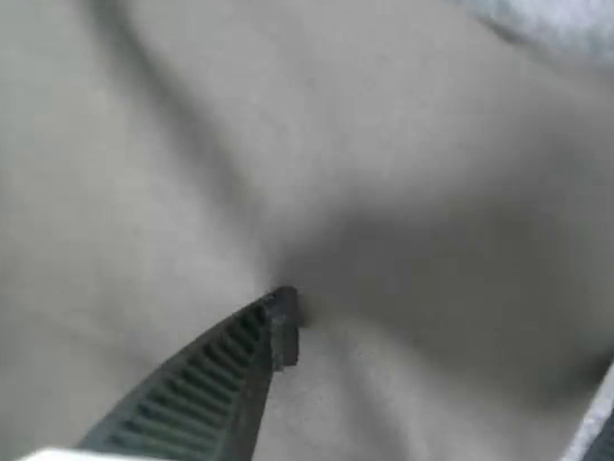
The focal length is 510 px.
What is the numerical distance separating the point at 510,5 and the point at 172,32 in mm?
79

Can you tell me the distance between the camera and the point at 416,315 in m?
0.13

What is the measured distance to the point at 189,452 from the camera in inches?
3.24

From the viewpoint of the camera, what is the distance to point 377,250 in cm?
12.8

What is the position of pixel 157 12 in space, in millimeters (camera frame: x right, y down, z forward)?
(-36, -52, 124)

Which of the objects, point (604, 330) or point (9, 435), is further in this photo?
point (9, 435)

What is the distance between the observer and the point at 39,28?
0.424 feet

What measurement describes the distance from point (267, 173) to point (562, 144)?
0.07 meters

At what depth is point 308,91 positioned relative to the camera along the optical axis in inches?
4.80

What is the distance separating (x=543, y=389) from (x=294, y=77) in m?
0.10

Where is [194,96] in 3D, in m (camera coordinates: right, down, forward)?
(-0.028, -0.033, 0.127)

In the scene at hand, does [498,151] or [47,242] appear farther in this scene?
[47,242]

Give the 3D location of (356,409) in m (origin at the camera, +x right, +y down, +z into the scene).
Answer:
(0.014, 0.049, 0.139)

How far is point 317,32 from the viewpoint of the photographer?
0.389 ft

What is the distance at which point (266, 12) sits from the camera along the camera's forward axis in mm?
120

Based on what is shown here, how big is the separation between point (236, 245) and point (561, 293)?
8.3cm

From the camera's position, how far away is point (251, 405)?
0.10m

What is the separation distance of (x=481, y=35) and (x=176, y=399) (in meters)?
0.10

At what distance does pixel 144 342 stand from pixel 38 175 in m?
0.05

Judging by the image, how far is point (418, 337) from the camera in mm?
131
